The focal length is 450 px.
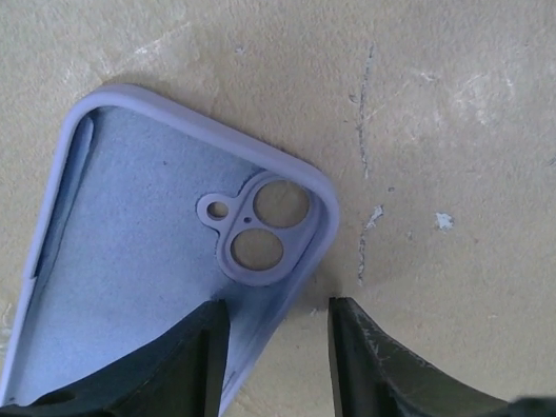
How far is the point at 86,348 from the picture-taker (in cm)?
15.9

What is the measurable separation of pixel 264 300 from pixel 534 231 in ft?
0.293

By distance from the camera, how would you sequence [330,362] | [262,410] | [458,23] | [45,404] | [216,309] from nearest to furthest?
[45,404]
[458,23]
[216,309]
[330,362]
[262,410]

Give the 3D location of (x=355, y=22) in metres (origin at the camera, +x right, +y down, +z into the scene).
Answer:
(0.019, -0.045, 0.111)

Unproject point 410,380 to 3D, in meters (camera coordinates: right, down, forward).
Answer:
(0.023, 0.030, 0.077)

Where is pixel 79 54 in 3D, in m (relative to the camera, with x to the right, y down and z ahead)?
(-0.049, -0.038, 0.116)

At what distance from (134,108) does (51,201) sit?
39 mm

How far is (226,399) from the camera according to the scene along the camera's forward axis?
172mm

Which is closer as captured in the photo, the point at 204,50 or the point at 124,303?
the point at 204,50

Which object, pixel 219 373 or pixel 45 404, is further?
pixel 219 373

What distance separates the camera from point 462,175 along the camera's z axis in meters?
0.129

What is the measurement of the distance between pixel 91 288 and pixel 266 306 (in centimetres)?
5.7

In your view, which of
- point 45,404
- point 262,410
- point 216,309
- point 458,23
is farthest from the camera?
point 262,410

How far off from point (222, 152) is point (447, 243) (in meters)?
0.075

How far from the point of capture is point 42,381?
0.551 feet

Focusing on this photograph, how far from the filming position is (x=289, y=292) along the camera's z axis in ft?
0.489

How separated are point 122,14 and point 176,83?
1.9cm

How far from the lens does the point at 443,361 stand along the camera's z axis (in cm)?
16.5

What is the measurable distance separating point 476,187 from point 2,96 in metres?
0.132

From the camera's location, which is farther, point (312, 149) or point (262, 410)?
point (262, 410)

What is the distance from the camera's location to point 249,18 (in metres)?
0.111

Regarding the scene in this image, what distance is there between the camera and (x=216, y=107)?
0.398ft

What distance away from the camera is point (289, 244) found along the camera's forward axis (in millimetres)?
140
